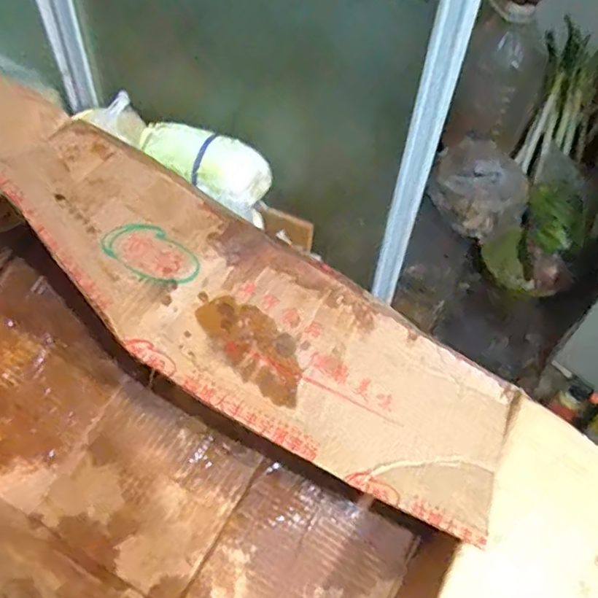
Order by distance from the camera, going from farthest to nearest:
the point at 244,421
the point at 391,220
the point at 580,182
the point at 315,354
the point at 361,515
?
the point at 580,182 → the point at 391,220 → the point at 361,515 → the point at 315,354 → the point at 244,421

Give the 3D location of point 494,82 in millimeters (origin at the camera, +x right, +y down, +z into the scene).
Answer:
(608, -673, 1743)

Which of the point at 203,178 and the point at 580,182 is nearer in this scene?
the point at 203,178

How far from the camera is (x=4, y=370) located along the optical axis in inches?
20.80

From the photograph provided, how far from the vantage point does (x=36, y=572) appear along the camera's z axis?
0.401 metres

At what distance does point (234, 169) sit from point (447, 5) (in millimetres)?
544

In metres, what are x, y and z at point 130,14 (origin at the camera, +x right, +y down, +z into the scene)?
(-0.359, -0.604, 1.190)

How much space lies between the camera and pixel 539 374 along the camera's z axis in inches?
62.20

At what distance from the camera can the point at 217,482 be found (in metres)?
0.528

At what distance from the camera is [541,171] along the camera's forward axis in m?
1.909

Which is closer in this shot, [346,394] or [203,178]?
[346,394]

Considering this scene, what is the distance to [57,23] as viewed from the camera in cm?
126.6

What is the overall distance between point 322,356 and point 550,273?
1.445 meters

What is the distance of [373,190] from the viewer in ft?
5.389

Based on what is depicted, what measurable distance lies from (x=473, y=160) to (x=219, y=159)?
918 millimetres

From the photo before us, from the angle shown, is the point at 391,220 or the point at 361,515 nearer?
the point at 361,515

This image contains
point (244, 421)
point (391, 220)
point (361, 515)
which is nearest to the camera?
point (244, 421)

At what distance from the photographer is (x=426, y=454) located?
0.466m

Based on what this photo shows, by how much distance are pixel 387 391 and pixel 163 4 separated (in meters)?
1.033

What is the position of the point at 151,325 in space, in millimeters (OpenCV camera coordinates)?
(-115, 21, 438)

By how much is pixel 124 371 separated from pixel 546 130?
178.6cm

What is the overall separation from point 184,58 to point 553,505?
1162 mm

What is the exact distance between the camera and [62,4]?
1244 mm
